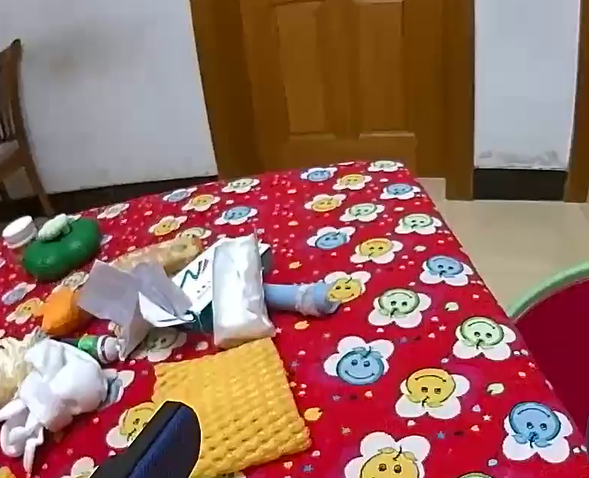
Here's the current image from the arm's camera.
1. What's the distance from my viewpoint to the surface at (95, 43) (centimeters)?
around 167.0 centimeters
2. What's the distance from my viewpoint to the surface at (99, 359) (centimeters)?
around 28.3 centimeters
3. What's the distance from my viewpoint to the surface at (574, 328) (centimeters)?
around 35.1 centimeters
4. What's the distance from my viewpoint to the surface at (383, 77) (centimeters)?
around 167.2 centimeters
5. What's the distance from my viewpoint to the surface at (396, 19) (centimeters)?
around 154.4 centimeters
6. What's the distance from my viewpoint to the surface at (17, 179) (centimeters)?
around 209.2 centimeters
